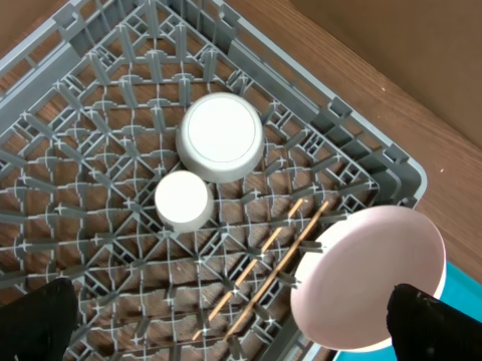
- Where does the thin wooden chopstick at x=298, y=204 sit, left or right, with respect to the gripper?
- Right
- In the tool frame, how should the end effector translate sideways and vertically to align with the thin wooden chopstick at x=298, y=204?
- Right by 0.094 m / down by 0.165 m
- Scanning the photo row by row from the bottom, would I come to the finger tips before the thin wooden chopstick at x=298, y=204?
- Yes
